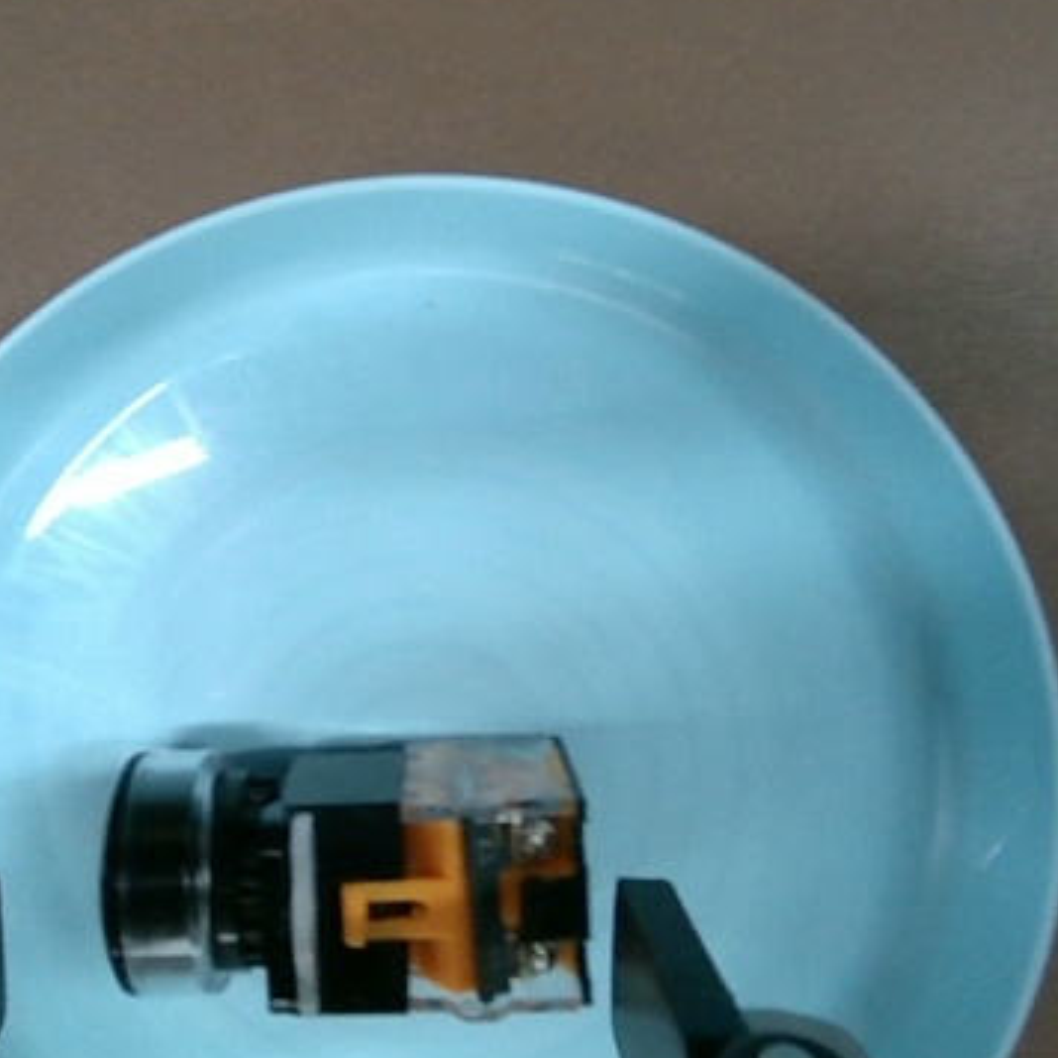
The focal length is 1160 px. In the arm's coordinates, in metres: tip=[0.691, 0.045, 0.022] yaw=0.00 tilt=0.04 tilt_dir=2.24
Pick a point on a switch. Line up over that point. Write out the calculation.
Switch: pixel (372, 878)
Spot straight below the gripper: (305, 950)
Offset right in the image ≈ 0.010 m
Offset up in the image ≈ 0.015 m
Image right, in the arm's axes = (cos(yaw), sin(yaw)) = (cos(0.00), sin(0.00)) = (1.000, 0.000)
Image up, in the arm's axes = (-sin(yaw), cos(yaw)) = (0.000, 1.000)
Move = offset right × image right + offset up × image up = 0.010 × (1.000, 0.000) + 0.015 × (0.000, 1.000) = (0.010, 0.015) m
Goal = tip + move = (0.691, 0.045) + (0.010, 0.015) = (0.701, 0.060) m
Distance to move = √(0.010² + 0.015²) = 0.018 m
Already lined up (within 0.02 m)? 0.018 < 0.02, so yes
